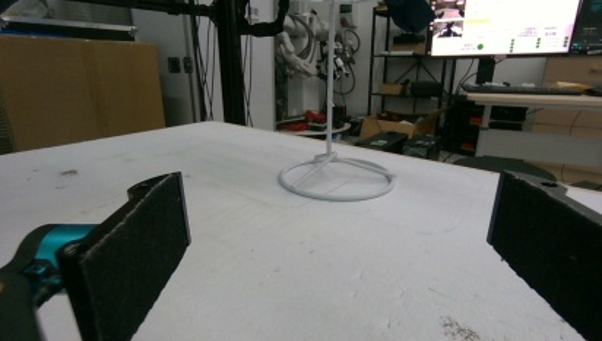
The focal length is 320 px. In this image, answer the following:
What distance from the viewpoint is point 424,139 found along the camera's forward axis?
1.84 metres

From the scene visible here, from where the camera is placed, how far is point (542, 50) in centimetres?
142.0

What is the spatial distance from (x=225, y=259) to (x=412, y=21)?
0.785 ft

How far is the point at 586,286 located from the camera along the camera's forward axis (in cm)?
6.1

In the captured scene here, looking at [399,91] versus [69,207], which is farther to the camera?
[399,91]

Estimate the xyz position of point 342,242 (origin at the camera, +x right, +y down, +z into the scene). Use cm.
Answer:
(3.3, 5.7, 25.1)

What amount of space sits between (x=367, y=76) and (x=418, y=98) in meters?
0.63

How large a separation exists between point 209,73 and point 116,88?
58.8 cm

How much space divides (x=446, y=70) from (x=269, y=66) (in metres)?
1.62

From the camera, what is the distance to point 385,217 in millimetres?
291

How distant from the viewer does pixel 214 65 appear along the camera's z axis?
5.614 feet

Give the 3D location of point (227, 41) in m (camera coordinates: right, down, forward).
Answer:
(-0.333, -0.581, 1.434)

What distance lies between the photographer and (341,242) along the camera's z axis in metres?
0.25

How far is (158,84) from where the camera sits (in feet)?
6.61

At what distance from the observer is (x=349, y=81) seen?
3513 millimetres

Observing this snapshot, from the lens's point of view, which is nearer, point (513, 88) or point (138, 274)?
point (138, 274)

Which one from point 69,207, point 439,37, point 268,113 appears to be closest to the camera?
point 69,207

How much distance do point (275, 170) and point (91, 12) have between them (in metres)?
2.23

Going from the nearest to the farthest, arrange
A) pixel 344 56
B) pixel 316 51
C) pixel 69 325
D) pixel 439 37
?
pixel 69 325 → pixel 439 37 → pixel 316 51 → pixel 344 56

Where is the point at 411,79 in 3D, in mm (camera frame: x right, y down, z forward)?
(1117, -917, 3198)

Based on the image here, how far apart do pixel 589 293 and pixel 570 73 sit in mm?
2528

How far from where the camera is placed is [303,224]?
0.28 m
